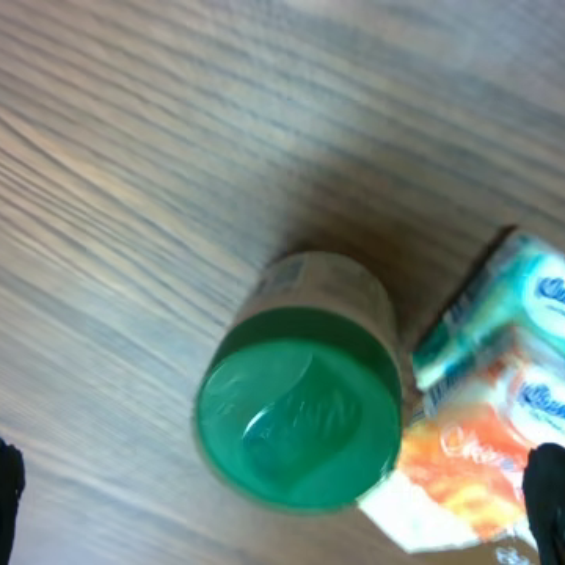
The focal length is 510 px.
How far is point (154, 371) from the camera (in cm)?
26.0
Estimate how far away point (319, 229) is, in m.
0.219
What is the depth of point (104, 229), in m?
0.235
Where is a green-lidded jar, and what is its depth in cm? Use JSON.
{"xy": [298, 397], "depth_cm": 15.1}
